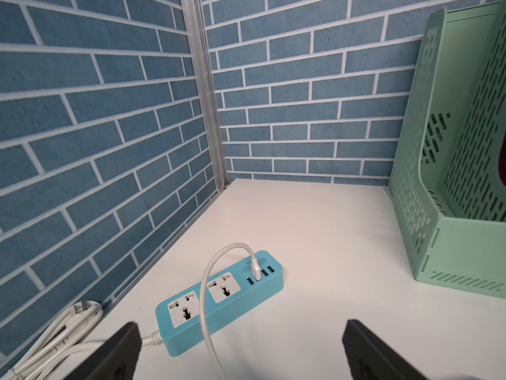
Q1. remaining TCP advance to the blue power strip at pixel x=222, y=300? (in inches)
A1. approximately 4.1 in

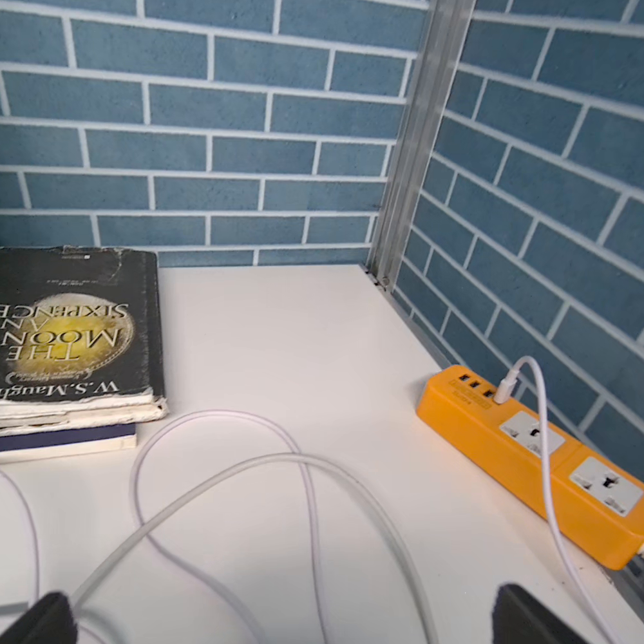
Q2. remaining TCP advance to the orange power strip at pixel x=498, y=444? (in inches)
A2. approximately 7.5 in

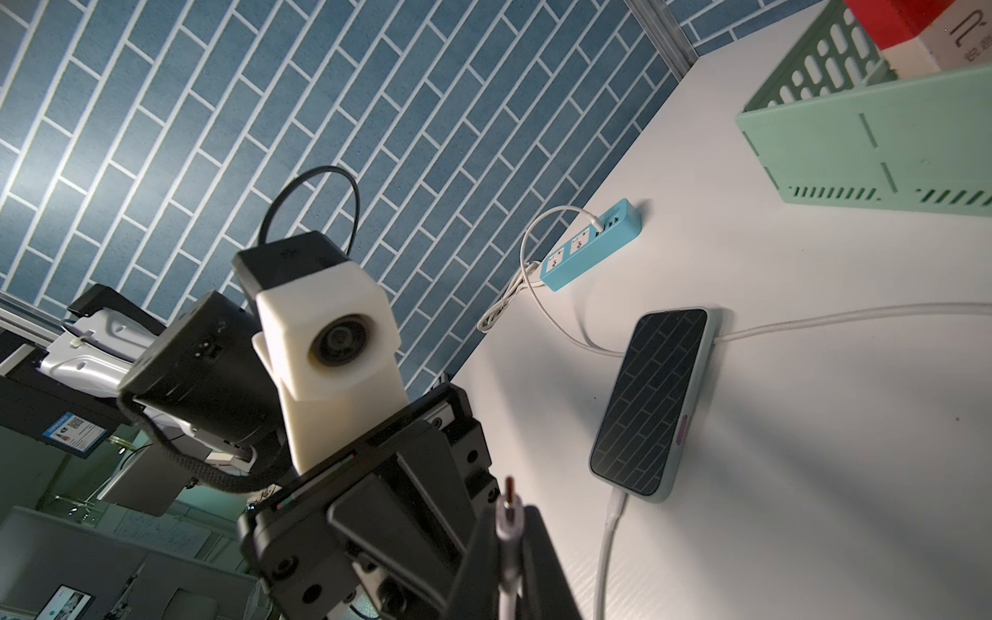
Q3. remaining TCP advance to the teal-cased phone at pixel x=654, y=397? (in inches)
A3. approximately 6.3 in

